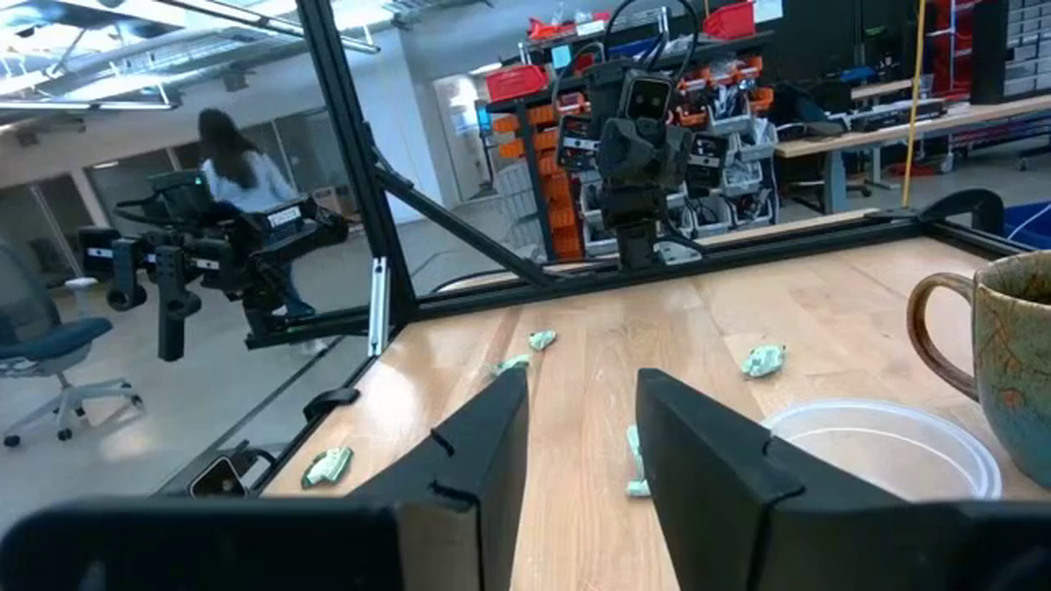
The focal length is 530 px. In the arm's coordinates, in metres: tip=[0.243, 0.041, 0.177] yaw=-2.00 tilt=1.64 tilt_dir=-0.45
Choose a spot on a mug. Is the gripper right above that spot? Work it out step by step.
Mug: at (1015, 368)
Going straight down, the gripper lands: below the picture
Gap right in the picture ≈ 0.210 m
Gap up in the picture ≈ 0.138 m
Picture right, in the arm's axes = (cos(yaw), sin(yaw)) = (cos(-2.00), sin(-2.00)) = (-0.416, -0.909)
Picture up, in the arm's axes = (-sin(yaw), cos(yaw)) = (0.909, -0.416)
Move = gap right × picture right + gap up × picture up = 0.210 × (-0.416, -0.909) + 0.138 × (0.909, -0.416) = (0.038, -0.248) m
Goal = tip + move = (0.243, 0.041) + (0.038, -0.248) = (0.281, -0.207) m
Distance to move = √(0.038² + (-0.248)²) = 0.251 m
Lined up (within 0.02 m)? 0.251 ≥ 0.02, so no
